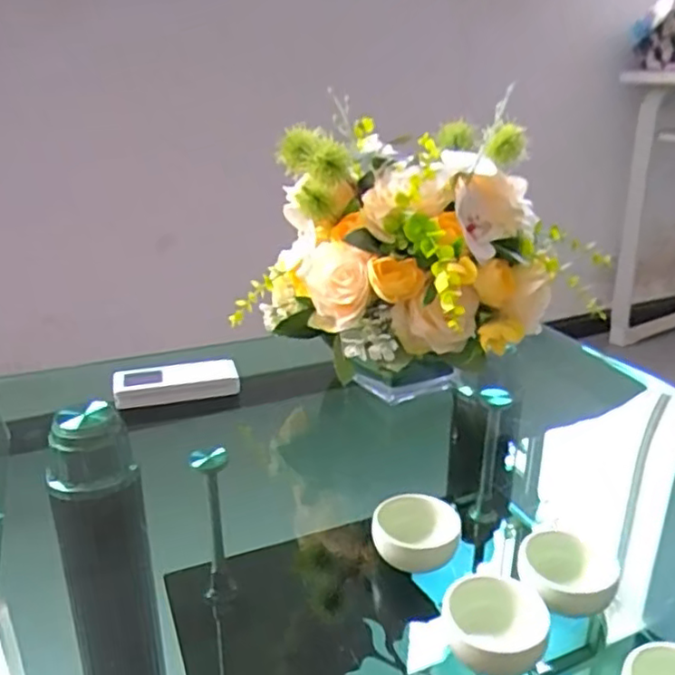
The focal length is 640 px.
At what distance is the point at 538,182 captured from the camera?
5.777 feet

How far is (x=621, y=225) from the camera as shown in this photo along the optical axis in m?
1.735

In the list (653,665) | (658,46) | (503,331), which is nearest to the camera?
(653,665)

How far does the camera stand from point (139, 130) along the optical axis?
2.266 ft

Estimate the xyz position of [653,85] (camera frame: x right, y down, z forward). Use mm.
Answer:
(736, -586, 1490)

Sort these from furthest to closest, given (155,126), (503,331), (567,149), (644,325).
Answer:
(644,325) > (567,149) > (155,126) > (503,331)

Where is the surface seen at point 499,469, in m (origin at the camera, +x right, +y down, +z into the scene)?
(0.179, 0.146, 0.705)

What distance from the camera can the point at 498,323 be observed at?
554 millimetres

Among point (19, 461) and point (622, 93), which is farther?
point (622, 93)

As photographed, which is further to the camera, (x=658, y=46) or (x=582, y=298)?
(x=582, y=298)

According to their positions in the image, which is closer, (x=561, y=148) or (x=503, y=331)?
(x=503, y=331)

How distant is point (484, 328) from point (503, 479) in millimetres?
231

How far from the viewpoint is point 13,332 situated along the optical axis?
114.4 cm

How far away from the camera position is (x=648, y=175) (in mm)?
1634

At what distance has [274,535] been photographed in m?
0.680

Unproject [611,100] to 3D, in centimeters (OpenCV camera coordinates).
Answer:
(66.4, -57.6, 155.4)

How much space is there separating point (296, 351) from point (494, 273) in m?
0.304

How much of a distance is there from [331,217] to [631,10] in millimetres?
1328

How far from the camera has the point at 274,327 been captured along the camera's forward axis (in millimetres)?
655

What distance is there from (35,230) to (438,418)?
2.097ft

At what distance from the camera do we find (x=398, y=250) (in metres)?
0.553

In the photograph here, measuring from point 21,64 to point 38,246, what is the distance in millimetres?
410

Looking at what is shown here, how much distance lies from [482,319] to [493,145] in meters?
0.158
